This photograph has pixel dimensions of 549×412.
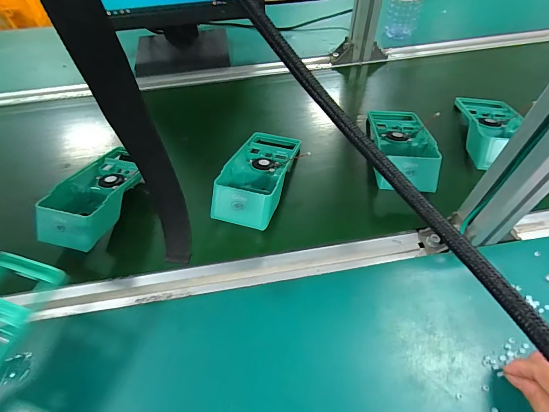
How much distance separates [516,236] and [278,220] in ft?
0.992

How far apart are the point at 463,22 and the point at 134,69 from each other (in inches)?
27.22

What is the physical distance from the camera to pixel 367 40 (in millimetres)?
638

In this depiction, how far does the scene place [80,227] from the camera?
1.259 feet

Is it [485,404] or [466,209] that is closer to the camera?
[485,404]

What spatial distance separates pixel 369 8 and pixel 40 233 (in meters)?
0.641

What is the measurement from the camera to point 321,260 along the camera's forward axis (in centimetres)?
40.0

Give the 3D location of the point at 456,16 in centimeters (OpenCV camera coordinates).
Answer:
(37.9, -39.5, 67.1)

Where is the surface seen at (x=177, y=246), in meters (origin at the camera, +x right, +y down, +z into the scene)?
(-0.083, 0.035, 0.273)

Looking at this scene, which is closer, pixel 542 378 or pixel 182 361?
pixel 542 378

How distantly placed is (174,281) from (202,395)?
131mm

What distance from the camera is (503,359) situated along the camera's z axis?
1.067 feet

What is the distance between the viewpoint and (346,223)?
1.425 ft

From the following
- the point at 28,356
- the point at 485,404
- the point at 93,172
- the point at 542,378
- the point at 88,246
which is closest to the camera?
the point at 542,378

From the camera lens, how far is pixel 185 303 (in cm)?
37.3

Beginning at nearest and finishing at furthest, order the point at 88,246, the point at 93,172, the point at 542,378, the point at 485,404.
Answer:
1. the point at 542,378
2. the point at 485,404
3. the point at 88,246
4. the point at 93,172

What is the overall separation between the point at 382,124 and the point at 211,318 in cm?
39.4

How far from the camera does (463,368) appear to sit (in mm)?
322

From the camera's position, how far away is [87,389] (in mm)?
323

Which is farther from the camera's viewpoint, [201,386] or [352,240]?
[352,240]

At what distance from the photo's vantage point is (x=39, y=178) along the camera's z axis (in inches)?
33.88

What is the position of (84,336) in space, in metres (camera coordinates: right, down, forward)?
(-0.208, 0.143, 0.351)
